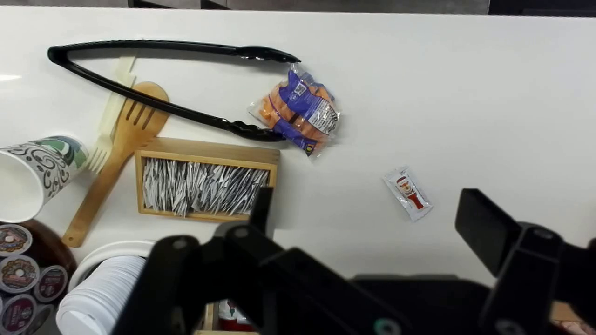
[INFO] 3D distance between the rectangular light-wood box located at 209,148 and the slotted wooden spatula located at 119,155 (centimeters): 13
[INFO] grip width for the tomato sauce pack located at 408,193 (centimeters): 3
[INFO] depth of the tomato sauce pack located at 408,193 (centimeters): 51
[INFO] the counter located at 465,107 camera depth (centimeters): 46
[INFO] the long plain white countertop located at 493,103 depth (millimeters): 460
